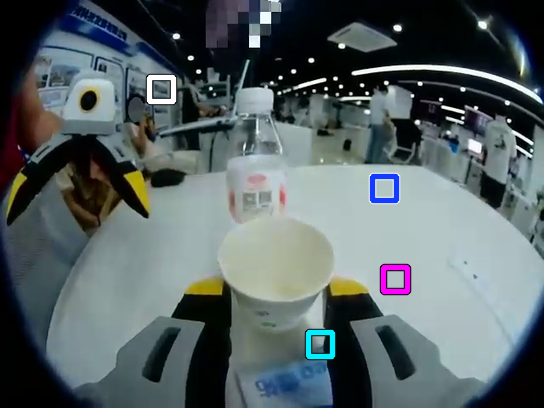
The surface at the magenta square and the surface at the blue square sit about 30 centimetres from each other.
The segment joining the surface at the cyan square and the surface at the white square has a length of 425 centimetres.
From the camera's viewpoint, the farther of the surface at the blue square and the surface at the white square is the surface at the white square.
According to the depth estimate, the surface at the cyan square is 11 centimetres from the camera.
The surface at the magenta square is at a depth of 16 centimetres.
